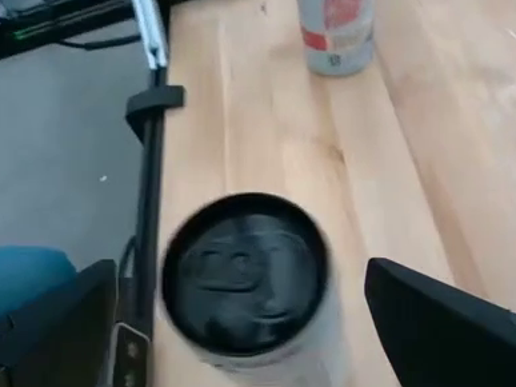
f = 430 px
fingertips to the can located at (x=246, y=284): 0.018 metres
